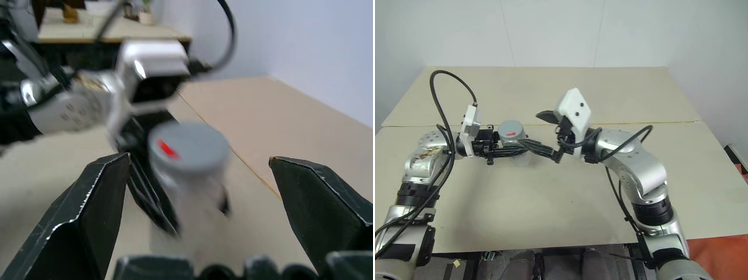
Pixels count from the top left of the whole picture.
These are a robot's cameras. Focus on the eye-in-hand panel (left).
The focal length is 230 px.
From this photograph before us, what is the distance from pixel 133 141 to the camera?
17.8 centimetres

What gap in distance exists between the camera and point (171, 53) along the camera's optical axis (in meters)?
0.164

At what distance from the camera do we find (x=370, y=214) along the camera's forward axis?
58 mm

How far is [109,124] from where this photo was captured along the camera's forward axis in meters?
0.205

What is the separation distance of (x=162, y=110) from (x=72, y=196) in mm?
148

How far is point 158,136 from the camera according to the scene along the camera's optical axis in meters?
0.145

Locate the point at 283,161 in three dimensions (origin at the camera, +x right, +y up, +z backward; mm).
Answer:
(41, -9, -93)

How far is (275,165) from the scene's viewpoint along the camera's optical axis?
0.326 ft

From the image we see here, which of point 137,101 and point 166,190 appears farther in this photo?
point 137,101

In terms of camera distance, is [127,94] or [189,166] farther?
[127,94]

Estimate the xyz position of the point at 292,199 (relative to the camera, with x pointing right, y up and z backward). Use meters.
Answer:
(0.042, -0.023, -0.086)

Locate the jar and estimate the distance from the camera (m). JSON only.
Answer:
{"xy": [186, 175], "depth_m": 0.124}

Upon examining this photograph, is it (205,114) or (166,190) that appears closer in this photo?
(166,190)

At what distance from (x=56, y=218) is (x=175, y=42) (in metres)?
0.151

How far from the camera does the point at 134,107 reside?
0.184 metres

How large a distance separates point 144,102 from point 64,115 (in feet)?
0.326

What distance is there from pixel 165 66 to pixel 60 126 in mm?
141

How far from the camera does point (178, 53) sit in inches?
6.58
